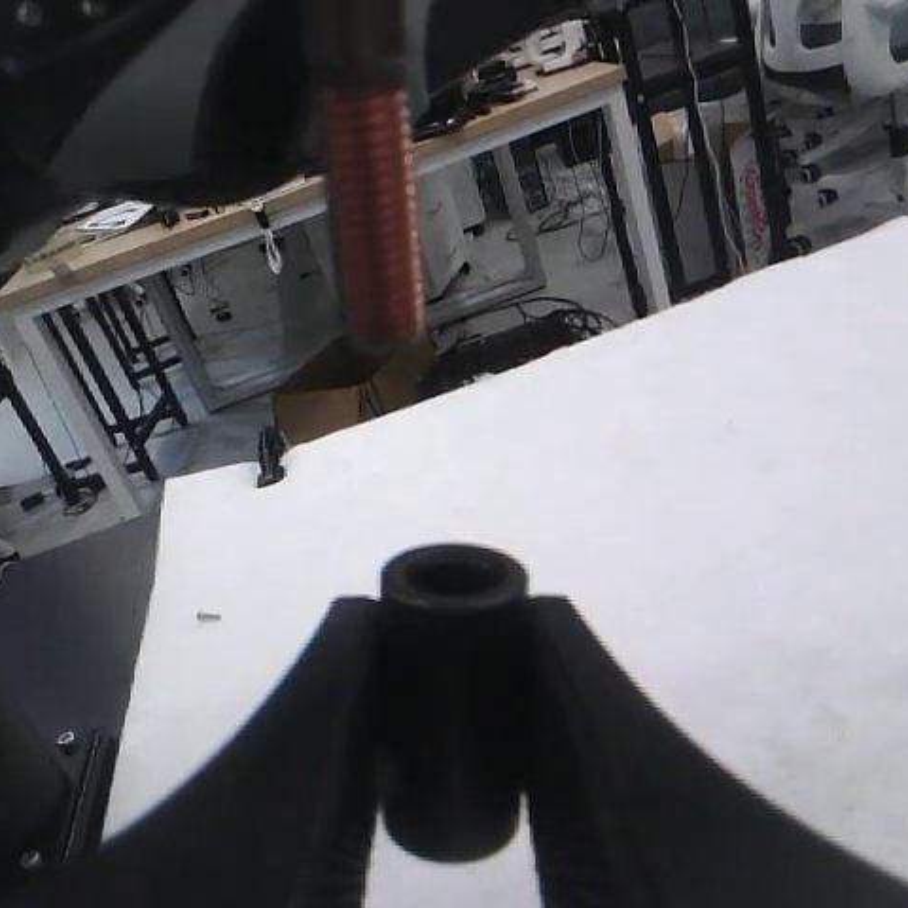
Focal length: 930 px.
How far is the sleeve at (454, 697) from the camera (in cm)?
10.5
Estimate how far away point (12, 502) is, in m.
2.593
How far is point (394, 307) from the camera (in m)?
0.104
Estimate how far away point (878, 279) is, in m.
0.641
